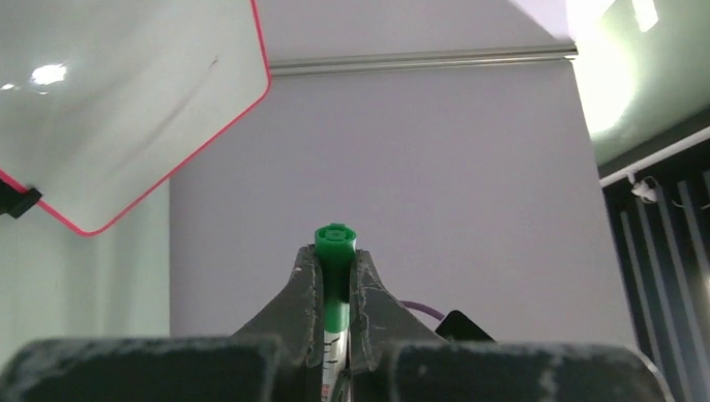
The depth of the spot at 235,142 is 96.5 centimetres.
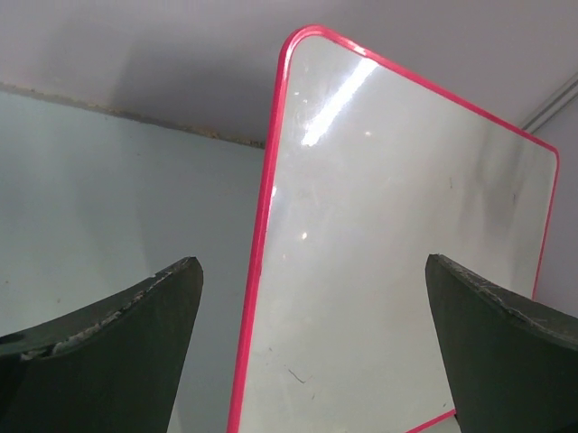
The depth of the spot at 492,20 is 54.7 centimetres.
